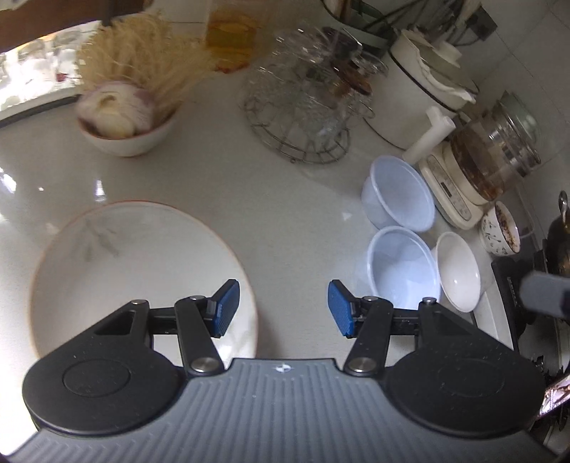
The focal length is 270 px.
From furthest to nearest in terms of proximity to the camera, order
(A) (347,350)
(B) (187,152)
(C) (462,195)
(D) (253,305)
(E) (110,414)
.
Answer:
(C) (462,195) → (B) (187,152) → (A) (347,350) → (D) (253,305) → (E) (110,414)

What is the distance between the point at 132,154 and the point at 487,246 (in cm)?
62.3

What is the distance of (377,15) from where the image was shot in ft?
1.30

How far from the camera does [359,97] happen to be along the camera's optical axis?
0.902 feet

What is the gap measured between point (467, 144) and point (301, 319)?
16.71 inches

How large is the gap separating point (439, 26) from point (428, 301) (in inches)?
23.33

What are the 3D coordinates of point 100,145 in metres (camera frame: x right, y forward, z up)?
(-0.175, 0.202, 0.075)

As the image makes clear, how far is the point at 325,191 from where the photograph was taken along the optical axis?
344 millimetres

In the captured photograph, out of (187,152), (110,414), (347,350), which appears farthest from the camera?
(187,152)

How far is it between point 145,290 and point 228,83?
0.33 metres

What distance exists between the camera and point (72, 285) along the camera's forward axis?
175mm

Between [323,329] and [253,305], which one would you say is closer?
[253,305]

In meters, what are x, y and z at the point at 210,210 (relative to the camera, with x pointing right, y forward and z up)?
(-0.078, 0.275, 0.014)

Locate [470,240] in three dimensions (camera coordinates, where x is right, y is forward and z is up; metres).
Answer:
(0.371, 0.439, -0.033)

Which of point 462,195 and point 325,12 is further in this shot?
point 462,195

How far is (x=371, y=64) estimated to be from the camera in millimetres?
307

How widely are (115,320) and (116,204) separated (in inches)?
5.59

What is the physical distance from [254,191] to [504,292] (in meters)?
0.55

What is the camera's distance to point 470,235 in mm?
445

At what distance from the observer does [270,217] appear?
29.8cm

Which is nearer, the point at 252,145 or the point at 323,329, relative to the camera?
the point at 323,329

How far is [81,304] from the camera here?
177 mm

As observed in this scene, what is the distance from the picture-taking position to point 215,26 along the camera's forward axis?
0.32m
